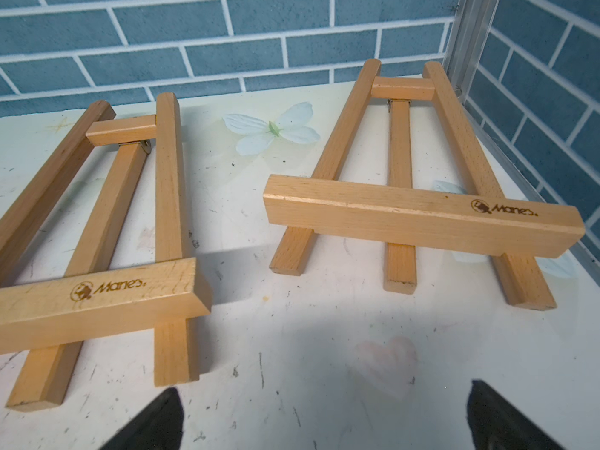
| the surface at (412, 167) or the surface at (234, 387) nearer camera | The surface at (234, 387). |
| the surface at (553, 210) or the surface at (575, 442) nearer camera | The surface at (575, 442). |
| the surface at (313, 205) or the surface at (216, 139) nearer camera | The surface at (313, 205). |
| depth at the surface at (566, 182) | 10.6 inches. |
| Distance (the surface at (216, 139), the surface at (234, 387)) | 9.4 inches. |
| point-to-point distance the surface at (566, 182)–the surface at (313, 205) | 10.7 inches. |
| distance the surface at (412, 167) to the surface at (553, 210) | 4.9 inches. |
